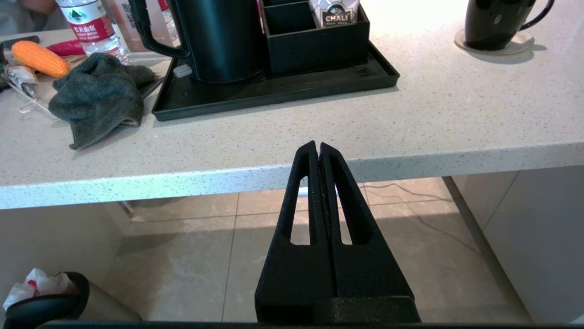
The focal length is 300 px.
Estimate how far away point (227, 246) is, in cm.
126.3
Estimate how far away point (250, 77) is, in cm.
48.7
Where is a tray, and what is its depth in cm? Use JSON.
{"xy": [189, 98], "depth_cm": 45.8}
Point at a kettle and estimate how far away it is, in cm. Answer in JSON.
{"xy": [221, 49], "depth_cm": 44.4}
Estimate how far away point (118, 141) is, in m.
0.399
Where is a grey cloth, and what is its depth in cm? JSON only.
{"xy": [96, 102], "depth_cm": 44.7}
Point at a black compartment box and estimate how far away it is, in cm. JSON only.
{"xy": [307, 46], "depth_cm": 47.0}
